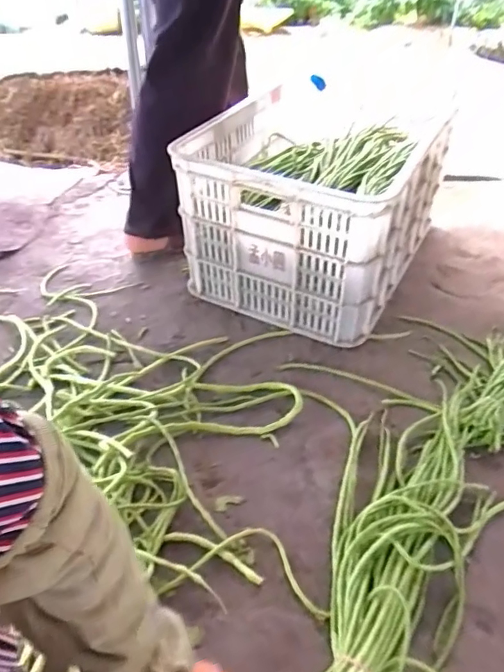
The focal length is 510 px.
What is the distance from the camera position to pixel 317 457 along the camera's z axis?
79.0 centimetres

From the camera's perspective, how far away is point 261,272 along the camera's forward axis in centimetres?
97.9

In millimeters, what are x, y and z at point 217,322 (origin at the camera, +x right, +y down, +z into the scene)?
(-72, -27, 1062)

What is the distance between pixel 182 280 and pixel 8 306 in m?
0.388

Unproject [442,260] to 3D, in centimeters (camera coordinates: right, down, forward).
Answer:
(45.5, -18.0, 121.5)

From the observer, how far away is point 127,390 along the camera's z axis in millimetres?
909

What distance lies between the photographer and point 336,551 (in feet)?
2.183

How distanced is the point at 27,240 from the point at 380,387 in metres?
1.003

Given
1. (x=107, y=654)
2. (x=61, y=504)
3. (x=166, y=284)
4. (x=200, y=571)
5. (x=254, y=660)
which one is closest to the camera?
(x=61, y=504)

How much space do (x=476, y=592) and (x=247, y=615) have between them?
0.290 metres

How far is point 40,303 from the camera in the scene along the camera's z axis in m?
1.137

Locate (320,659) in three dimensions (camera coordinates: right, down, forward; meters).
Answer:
(0.078, 0.364, 0.573)

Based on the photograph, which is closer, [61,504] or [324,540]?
[61,504]

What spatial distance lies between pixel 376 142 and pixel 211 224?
405 millimetres

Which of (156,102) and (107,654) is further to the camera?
(156,102)

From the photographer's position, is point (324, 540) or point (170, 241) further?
point (170, 241)

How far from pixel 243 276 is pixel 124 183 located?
0.868 metres

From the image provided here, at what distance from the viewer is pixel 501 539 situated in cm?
69.1

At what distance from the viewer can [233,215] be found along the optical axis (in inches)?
36.44

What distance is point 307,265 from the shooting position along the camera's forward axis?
91.5 centimetres

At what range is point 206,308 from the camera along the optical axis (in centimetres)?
111.3

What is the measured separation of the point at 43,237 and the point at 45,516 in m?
1.216

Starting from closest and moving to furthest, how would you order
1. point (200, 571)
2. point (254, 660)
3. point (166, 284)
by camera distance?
point (254, 660), point (200, 571), point (166, 284)
